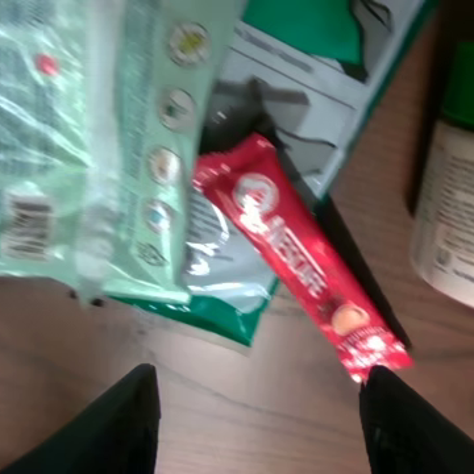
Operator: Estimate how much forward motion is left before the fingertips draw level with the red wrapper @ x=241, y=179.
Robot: Roughly 7.6 cm ahead of the tips.
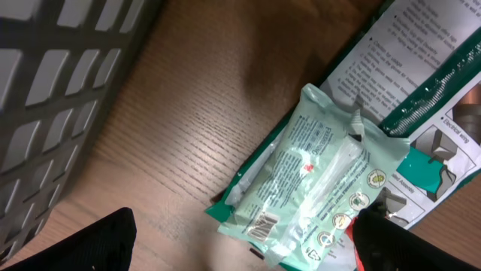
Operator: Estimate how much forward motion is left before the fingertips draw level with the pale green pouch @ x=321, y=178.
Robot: Roughly 6.5 cm ahead of the tips.
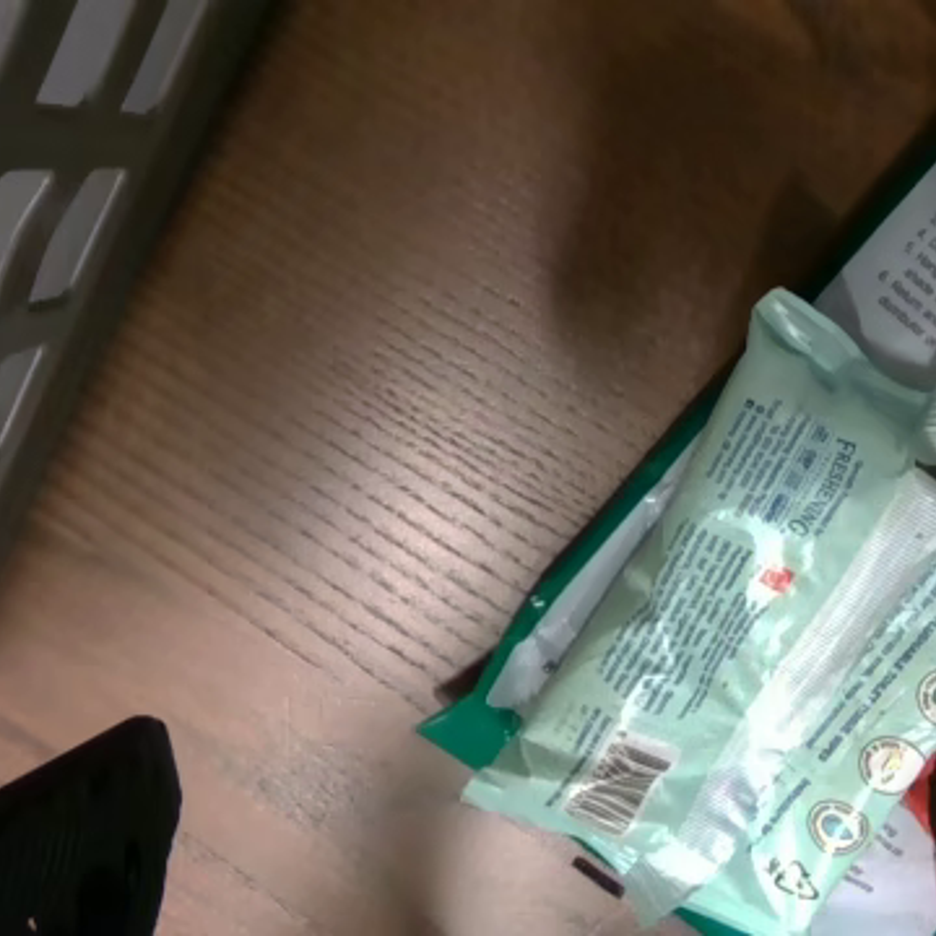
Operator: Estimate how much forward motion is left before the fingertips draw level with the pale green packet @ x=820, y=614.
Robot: Roughly 6.5 cm ahead of the tips.
